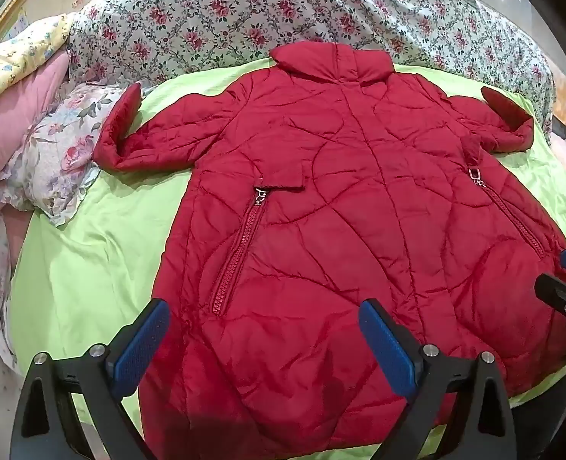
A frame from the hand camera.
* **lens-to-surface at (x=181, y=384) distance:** 13 cm
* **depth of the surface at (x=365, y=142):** 28 cm
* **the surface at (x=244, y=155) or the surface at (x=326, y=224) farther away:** The surface at (x=244, y=155)
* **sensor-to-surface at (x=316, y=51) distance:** 36 cm
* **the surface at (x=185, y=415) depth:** 12 cm
